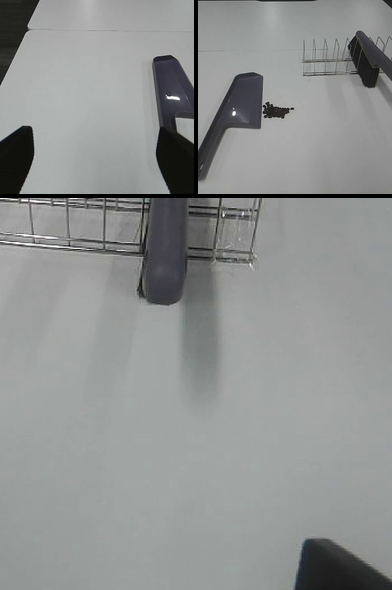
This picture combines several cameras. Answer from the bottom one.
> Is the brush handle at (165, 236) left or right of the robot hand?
From what I can see, right.
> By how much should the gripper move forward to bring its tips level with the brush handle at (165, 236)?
291 mm from the fingertips.
